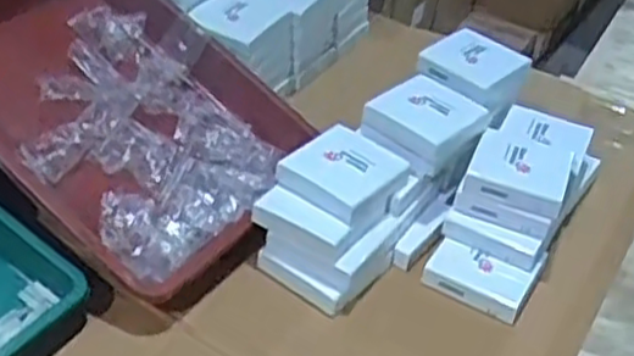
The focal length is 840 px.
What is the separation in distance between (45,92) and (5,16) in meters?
0.074

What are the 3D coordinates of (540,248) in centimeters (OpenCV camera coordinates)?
(19.7, 6.2, 74.4)

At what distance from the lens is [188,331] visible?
676mm

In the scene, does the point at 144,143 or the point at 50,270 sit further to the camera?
the point at 144,143

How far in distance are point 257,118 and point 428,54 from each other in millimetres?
183

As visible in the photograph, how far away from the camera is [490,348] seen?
2.386ft

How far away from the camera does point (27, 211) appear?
0.664 metres

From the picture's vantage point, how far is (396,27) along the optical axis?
1060 millimetres

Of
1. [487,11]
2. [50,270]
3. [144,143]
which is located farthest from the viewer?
[487,11]

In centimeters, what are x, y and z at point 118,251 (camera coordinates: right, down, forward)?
(-16.5, 6.1, 70.3)

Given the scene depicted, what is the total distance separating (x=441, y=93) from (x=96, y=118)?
1.049ft

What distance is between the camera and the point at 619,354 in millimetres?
1552

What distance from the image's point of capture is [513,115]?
0.833m

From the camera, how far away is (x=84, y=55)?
31.24 inches

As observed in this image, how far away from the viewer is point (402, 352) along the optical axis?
0.693 metres

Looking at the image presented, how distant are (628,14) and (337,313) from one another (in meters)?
2.211

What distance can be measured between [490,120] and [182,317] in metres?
0.347

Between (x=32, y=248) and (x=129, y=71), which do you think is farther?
(x=129, y=71)

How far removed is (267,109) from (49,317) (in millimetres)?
282

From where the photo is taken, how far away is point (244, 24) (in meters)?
0.837

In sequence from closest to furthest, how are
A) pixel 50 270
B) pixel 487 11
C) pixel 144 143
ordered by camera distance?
pixel 50 270 < pixel 144 143 < pixel 487 11

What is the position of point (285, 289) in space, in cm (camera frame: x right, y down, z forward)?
(-2.6, 9.5, 72.3)

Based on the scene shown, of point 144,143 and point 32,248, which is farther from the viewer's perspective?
point 144,143
